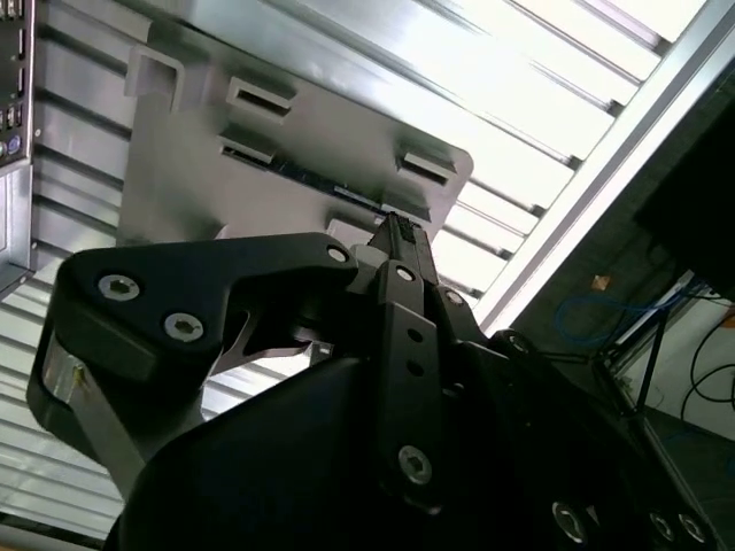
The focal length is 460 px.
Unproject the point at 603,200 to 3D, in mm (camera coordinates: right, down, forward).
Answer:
(165, -50, 314)

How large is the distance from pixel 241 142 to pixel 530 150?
185 mm

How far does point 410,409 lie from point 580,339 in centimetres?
150.2

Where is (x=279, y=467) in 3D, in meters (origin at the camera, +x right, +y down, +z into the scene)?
(-0.012, 0.028, 0.064)

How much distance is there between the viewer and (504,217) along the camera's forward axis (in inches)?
12.81

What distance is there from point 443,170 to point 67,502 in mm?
582

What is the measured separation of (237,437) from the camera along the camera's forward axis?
64 millimetres

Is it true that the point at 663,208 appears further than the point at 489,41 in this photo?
Yes

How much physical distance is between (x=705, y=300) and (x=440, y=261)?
1154 millimetres

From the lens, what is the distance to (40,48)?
27.9 centimetres

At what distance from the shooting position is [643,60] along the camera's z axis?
0.882ft

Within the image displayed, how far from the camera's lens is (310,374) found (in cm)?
8.3

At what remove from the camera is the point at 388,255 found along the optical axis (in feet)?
0.475

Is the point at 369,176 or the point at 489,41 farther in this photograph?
the point at 369,176

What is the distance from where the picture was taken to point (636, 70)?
272 mm

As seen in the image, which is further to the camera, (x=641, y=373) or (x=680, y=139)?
(x=641, y=373)

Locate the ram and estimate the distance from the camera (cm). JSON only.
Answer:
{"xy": [316, 181], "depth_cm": 29.7}

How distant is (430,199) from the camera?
12.33 inches
